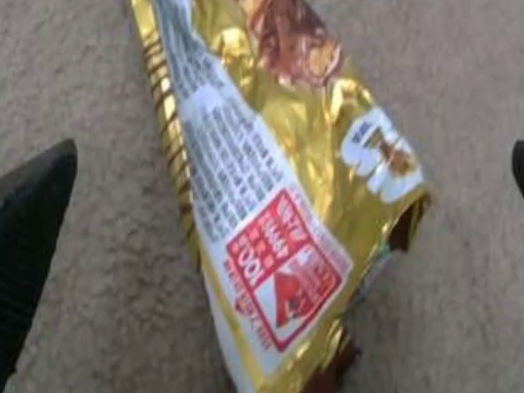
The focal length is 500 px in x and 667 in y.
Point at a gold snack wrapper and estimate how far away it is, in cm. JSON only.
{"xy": [251, 114], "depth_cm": 16.8}
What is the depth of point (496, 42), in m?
0.234
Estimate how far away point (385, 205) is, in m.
0.142
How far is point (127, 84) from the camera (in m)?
0.190
